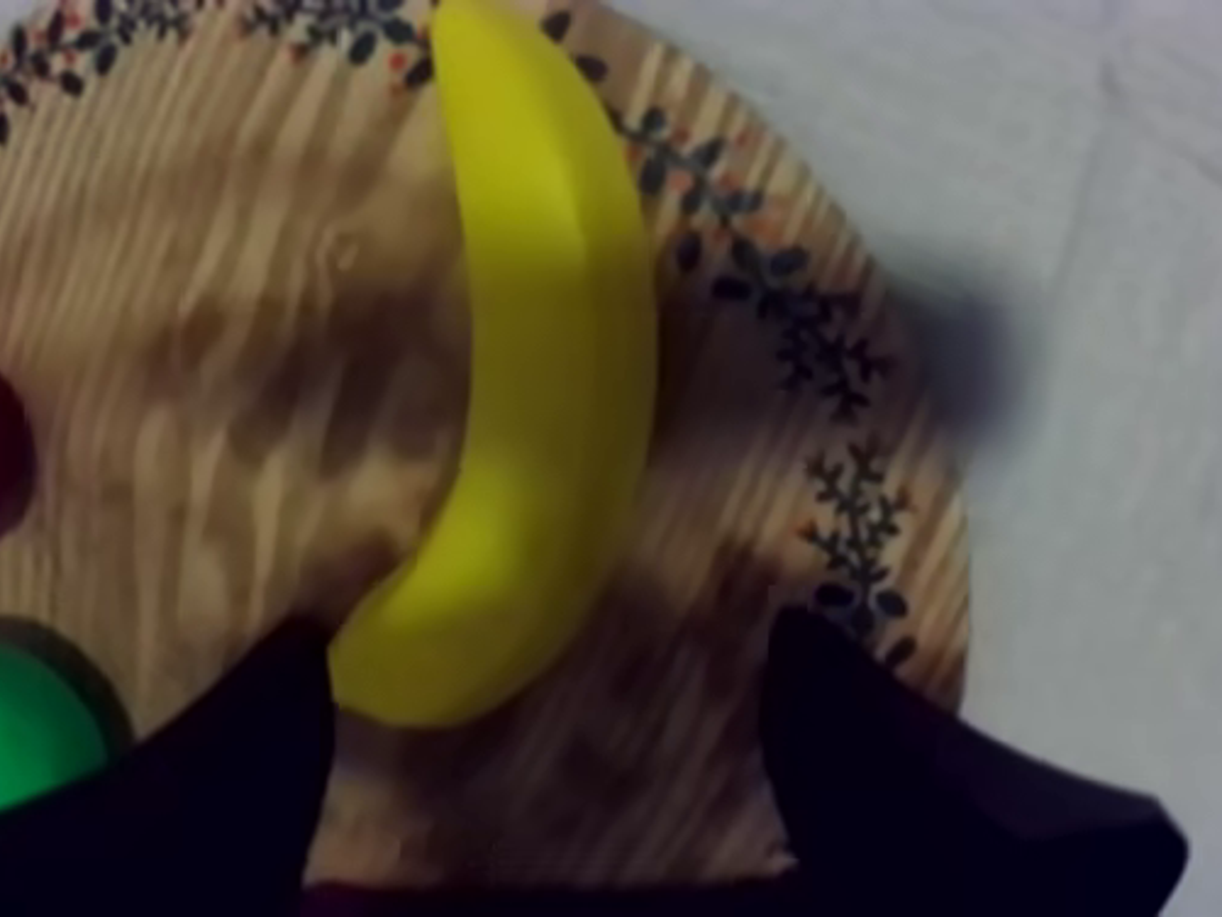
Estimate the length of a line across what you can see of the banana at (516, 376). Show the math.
Real span ≈ 13.6 cm
Edges: (462, 722), (567, 57)
Span in the image = √((567 − 462)² + (722 − 57)²) = 673 px
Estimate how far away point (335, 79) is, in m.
0.20
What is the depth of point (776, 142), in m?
0.19
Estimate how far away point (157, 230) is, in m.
0.21
